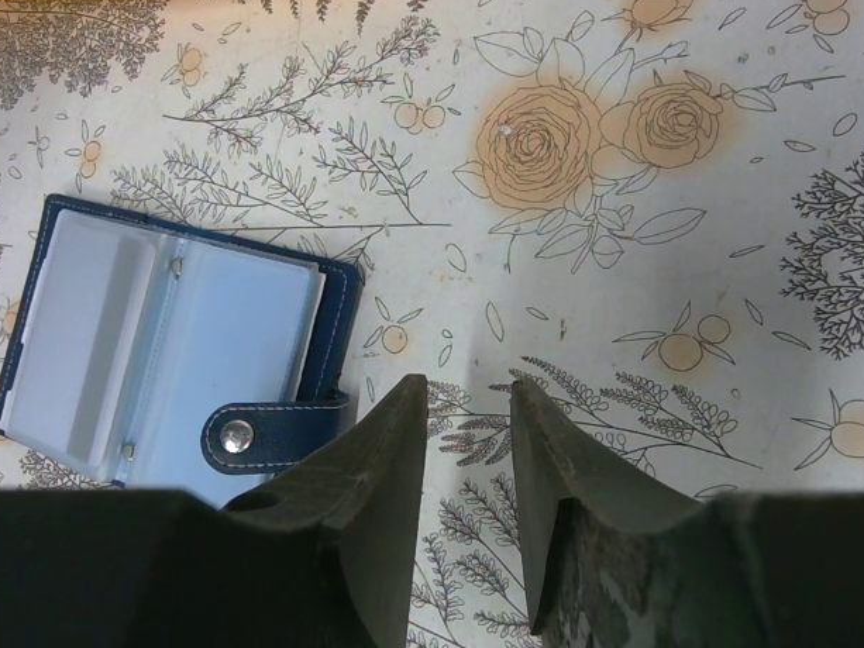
Is the card holder at (176, 330) to your left, gripper-wise? Answer yes or no.
Yes

How far is the card holder at (176, 330) from where the picture was taken? [cm]
Around 22.1 centimeters

